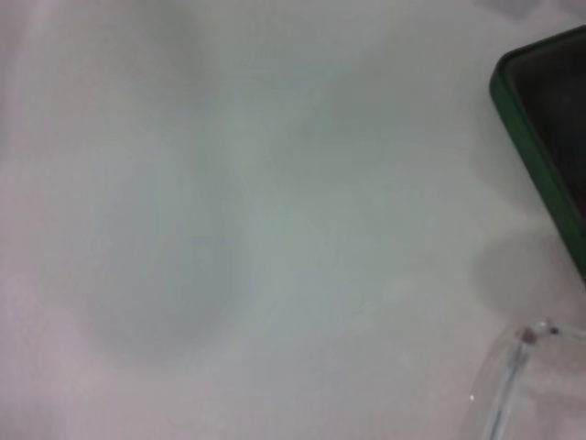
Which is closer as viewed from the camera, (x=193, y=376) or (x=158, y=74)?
(x=193, y=376)

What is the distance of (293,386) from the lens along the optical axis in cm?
21.2

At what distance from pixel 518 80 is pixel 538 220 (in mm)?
57

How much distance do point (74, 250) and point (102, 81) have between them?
8.2 cm

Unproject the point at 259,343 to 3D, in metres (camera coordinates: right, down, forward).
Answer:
(-0.015, 0.047, 0.217)

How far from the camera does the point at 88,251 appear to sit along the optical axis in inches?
9.19

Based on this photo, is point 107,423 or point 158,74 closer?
point 107,423

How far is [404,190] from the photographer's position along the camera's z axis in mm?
233

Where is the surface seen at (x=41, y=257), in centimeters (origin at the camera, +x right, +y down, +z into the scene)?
(-10.8, 1.5, 23.4)

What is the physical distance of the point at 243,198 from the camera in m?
0.237

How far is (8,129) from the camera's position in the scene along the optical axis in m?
0.256

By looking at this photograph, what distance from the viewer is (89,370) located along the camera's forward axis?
0.719 ft

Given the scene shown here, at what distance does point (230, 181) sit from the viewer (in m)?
0.240

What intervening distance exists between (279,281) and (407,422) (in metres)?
0.071

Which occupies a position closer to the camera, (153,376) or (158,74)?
(153,376)

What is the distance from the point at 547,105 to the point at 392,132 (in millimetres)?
61

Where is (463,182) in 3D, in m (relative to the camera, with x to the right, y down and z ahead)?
(0.068, -0.016, 0.232)

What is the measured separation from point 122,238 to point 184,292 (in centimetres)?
3.6

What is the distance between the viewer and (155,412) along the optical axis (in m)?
0.213

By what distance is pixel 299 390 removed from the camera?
8.33 inches

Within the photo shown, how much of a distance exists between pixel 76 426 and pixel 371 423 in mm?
112
